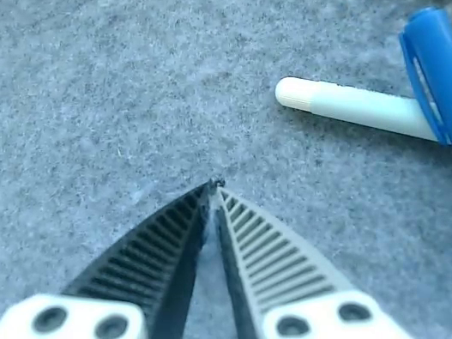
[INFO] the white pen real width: 1.2 cm
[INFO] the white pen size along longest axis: 5.1 cm
